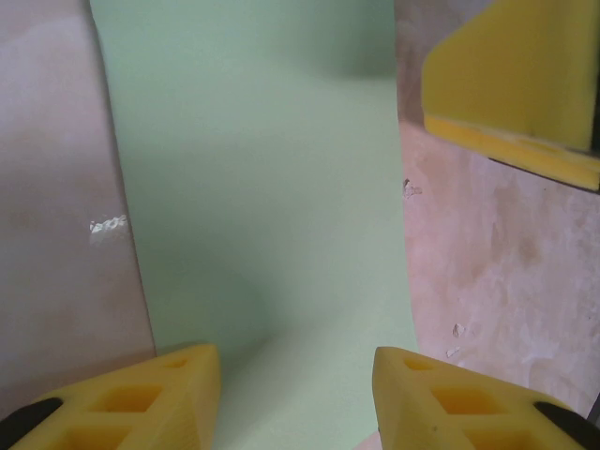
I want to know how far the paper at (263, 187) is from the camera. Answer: 108 millimeters or so.
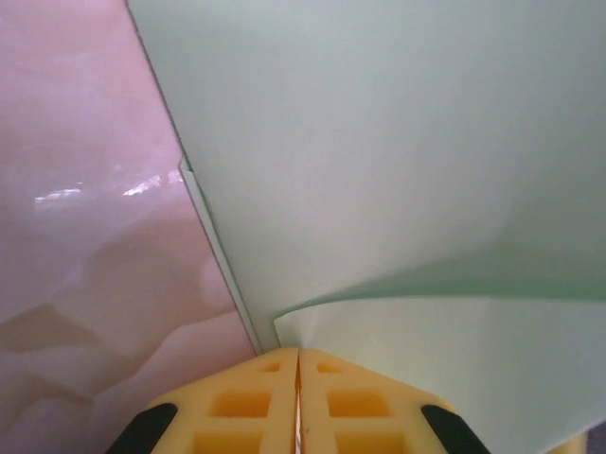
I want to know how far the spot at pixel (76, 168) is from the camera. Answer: 62 millimeters or so.
